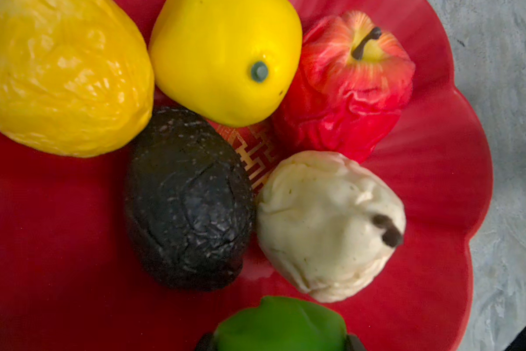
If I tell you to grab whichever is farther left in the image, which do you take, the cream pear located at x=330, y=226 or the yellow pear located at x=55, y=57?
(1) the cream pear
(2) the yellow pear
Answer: (2) the yellow pear
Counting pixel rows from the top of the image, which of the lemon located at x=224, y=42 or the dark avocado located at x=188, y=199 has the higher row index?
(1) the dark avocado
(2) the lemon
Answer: (1) the dark avocado
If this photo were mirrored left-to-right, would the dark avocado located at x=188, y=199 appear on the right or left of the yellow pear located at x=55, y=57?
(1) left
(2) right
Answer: (1) left
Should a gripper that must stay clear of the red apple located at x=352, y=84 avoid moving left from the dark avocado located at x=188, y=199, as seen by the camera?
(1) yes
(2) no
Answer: (2) no
